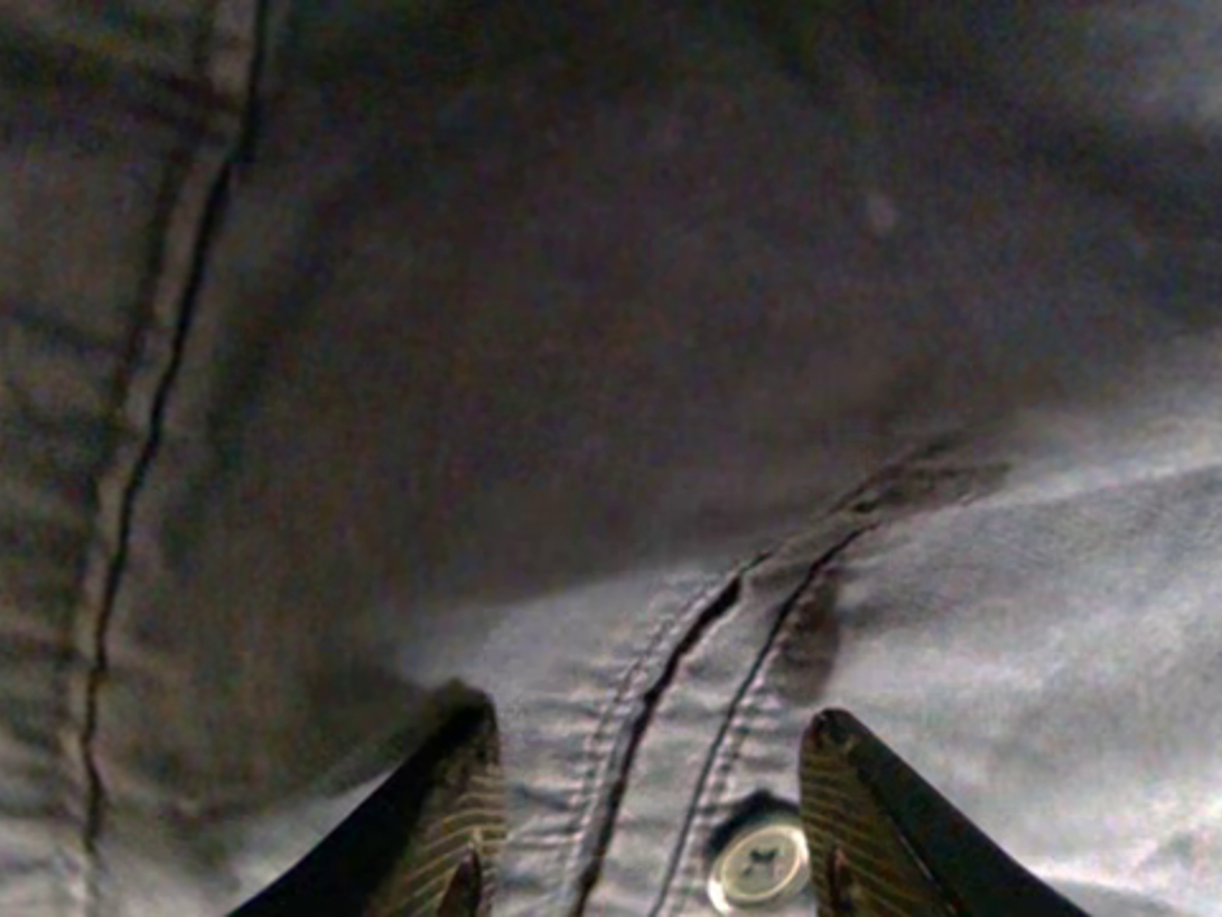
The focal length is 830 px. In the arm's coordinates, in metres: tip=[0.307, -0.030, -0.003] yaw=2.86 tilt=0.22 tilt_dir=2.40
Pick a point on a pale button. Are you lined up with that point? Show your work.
Pale button: pixel (754, 862)
Spot straight below the gripper: (638, 725)
Gap right in the image ≈ 0.017 m
Gap up in the image ≈ -0.030 m
Image right, in the arm's axes = (cos(yaw), sin(yaw)) = (cos(2.86), sin(2.86)) = (-0.961, 0.278)
Image up, in the arm's axes = (-sin(yaw), cos(yaw)) = (-0.278, -0.961)
Move = gap right * image right + gap up * image up = 0.017 * (-0.961, 0.278) + (-0.030) * (-0.278, -0.961) = (-0.008, 0.034) m
New position = tip + move = (0.307, -0.030) + (-0.008, 0.034) = (0.299, 0.004) m
Length of the move = sqrt((-0.008)^2 + 0.034^2) = 0.035 m
Lined up (within 0.02 m)? 0.035 >= 0.02, so no
